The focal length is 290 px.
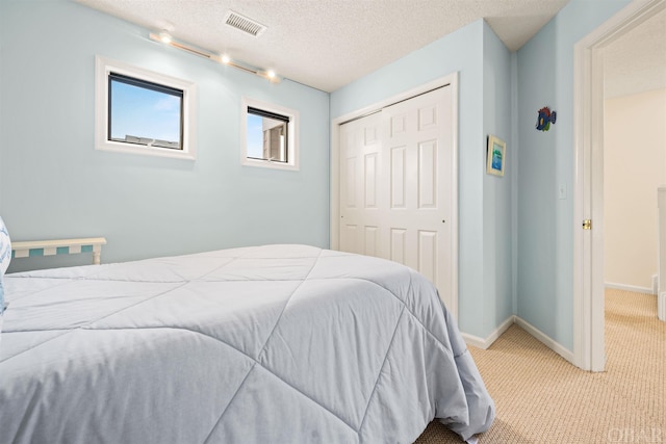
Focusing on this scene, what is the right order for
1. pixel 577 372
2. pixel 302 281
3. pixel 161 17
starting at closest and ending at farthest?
pixel 302 281 < pixel 577 372 < pixel 161 17

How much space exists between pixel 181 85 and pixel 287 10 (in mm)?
1112

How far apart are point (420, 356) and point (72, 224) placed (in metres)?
2.40

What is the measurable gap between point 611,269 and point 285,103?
4465 millimetres

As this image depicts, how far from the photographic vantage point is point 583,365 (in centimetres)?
186

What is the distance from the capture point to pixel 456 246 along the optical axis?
2.36m

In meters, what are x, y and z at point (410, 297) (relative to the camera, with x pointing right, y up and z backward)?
(0.32, -0.31, -1.20)

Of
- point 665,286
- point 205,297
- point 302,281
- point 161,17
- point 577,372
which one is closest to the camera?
point 205,297

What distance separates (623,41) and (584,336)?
8.15 feet

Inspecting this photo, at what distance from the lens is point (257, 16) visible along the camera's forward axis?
2.18 metres

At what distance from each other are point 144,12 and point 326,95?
1.92 meters

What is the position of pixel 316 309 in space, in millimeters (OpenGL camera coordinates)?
(-51, -276, -914)

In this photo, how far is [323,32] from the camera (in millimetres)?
2381

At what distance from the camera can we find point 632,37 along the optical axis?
2.39m

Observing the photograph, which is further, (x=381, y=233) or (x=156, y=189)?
(x=381, y=233)

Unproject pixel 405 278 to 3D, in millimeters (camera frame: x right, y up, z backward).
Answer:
(309, -240, -1234)

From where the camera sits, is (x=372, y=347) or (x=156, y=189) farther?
(x=156, y=189)

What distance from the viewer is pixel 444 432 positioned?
4.37ft

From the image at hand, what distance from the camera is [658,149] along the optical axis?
3.31 m

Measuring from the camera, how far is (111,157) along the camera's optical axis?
2176 millimetres

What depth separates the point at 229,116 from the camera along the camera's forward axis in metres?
2.75

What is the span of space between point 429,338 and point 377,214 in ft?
6.43
